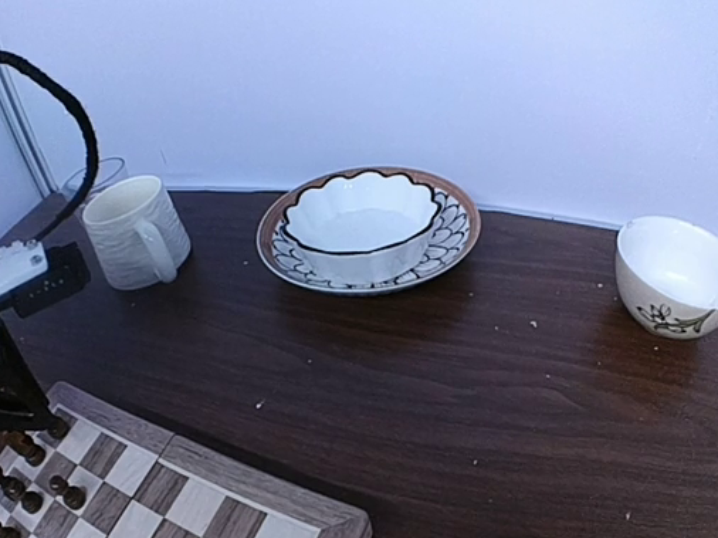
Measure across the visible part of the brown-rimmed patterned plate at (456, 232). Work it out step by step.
Real span ≈ 20.4 cm
Edge pixels: (257, 232), (478, 232)
Apparent span = 478 - 257 = 221 px
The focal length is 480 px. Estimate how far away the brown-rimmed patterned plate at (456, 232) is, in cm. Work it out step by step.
Depth = focal length * real span / apparent span = 480 * 20.4 / 221 = 44.3 cm
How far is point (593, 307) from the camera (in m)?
0.385
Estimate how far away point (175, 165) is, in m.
0.617
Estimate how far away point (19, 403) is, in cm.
27.4
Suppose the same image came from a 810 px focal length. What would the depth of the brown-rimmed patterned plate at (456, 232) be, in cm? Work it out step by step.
Depth = focal length * real span / apparent span = 810 * 20.4 / 221 = 74.8 cm
